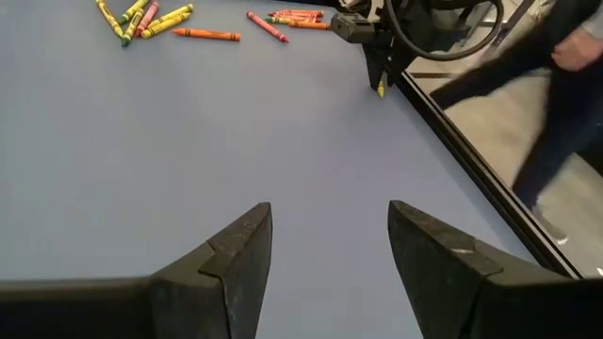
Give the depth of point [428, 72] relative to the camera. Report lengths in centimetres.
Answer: 251.5 centimetres.
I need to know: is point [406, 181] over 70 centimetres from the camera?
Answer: No.
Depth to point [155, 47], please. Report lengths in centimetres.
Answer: 38.6 centimetres.
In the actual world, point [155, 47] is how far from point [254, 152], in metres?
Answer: 0.204 metres.
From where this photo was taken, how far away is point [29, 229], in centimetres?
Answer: 21.7 centimetres.
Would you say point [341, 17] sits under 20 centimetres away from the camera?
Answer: No.
